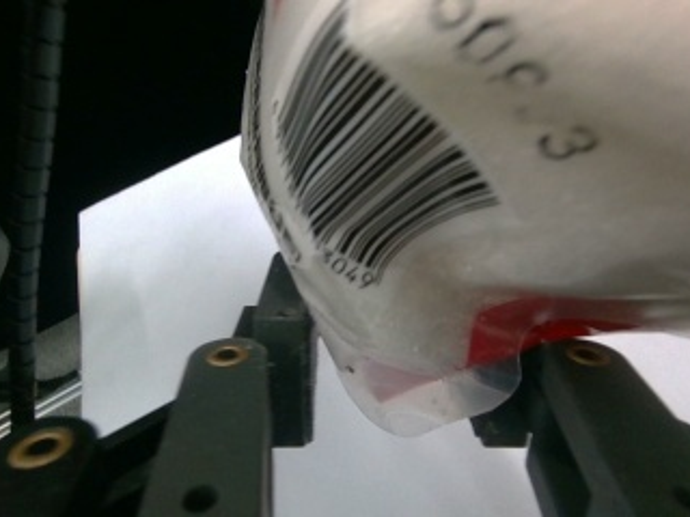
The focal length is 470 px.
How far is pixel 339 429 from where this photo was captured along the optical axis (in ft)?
0.59

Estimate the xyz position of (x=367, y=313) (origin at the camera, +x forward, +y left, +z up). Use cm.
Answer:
(7.4, -0.4, -0.9)

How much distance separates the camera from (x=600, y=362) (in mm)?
74

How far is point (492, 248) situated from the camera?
0.06m

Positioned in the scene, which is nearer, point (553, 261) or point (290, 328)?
point (553, 261)

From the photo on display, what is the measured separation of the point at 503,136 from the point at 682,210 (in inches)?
0.79

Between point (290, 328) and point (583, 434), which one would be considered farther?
point (290, 328)

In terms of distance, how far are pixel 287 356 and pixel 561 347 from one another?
0.151 feet

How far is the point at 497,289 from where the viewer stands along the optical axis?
2.58 inches

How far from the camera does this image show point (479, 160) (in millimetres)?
54

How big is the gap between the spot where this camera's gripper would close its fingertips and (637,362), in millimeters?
112

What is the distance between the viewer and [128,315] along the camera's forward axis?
0.869 ft

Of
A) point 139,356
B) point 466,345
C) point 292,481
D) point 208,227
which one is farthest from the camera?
point 208,227

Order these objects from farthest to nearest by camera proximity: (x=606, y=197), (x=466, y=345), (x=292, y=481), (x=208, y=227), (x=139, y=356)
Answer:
(x=208, y=227) > (x=139, y=356) > (x=292, y=481) > (x=466, y=345) > (x=606, y=197)

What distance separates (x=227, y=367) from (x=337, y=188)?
0.03 metres

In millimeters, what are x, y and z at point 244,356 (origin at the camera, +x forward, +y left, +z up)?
(74, 16, -16)

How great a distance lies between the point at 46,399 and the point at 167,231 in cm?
112.6

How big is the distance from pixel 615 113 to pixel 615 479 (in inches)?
1.56

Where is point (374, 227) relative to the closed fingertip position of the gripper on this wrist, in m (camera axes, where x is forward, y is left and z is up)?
(-0.048, 0.004, 0.011)

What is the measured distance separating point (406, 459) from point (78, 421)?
12.6cm

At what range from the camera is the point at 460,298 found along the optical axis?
0.07 m

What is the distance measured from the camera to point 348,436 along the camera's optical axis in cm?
17.6

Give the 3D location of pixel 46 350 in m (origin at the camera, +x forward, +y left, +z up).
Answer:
(1.229, 0.792, -0.243)

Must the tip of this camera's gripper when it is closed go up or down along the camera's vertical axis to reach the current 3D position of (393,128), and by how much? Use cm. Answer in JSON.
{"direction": "up", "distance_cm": 2.2}

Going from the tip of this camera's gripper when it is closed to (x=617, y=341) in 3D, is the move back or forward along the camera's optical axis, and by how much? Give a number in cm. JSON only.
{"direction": "forward", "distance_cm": 6.0}

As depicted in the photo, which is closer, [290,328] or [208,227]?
[290,328]

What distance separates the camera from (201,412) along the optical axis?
62 mm
